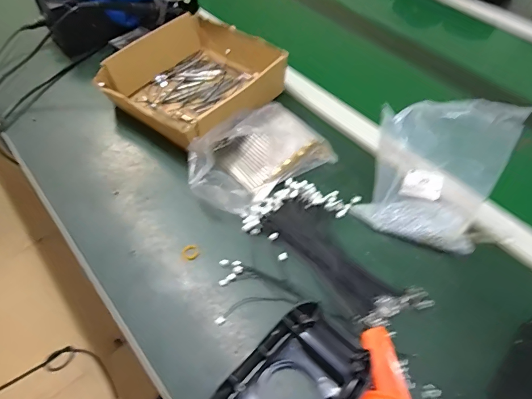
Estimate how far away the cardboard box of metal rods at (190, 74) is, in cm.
61.1
